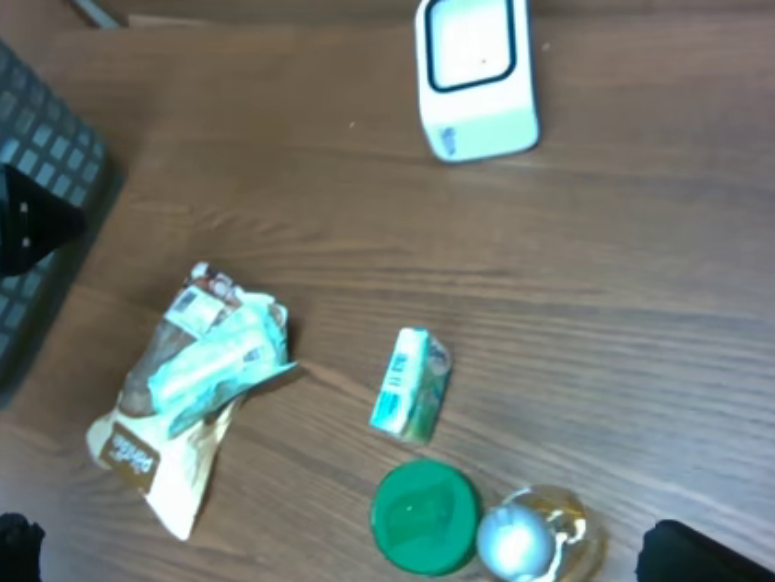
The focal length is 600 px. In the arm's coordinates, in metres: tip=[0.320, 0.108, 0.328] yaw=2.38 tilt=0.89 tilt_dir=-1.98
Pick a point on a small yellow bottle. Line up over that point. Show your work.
Small yellow bottle: pixel (542, 536)
Going straight down, the gripper lands at: (524, 563)
Offset right in the picture: about 0.009 m
Offset up in the picture: about 0.010 m
Picture right, in the arm's axes = (cos(yaw), sin(yaw)) = (cos(2.38), sin(2.38)) = (-0.724, 0.690)
Picture up, in the arm's axes = (-sin(yaw), cos(yaw)) = (-0.690, -0.724)
Move = offset right * picture right + offset up * picture up = 0.009 * (-0.724, 0.690) + 0.010 * (-0.690, -0.724) = (-0.013, -0.001) m
Goal = tip + move = (0.320, 0.108) + (-0.013, -0.001) = (0.307, 0.107) m
Length of the move = sqrt((-0.013)^2 + (-0.001)^2) = 0.013 m
Lined up already (within 0.02 m)? 0.013 < 0.02, so yes
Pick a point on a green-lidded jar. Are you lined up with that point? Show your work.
Green-lidded jar: pixel (424, 516)
Going straight down, the gripper lands at: (524, 563)
Offset right in the picture: about -0.067 m
Offset up in the picture: about 0.026 m
Picture right, in the arm's axes = (cos(yaw), sin(yaw)) = (cos(2.38), sin(2.38)) = (-0.724, 0.690)
Picture up, in the arm's axes = (-sin(yaw), cos(yaw)) = (-0.690, -0.724)
Move = offset right * picture right + offset up * picture up = -0.067 * (-0.724, 0.690) + 0.026 * (-0.690, -0.724) = (0.031, -0.065) m
Goal = tip + move = (0.320, 0.108) + (0.031, -0.065) = (0.351, 0.043) m
Length of the move = sqrt(0.031^2 + (-0.065)^2) = 0.072 m
Lined up (within 0.02 m)? 0.072 >= 0.02, so no
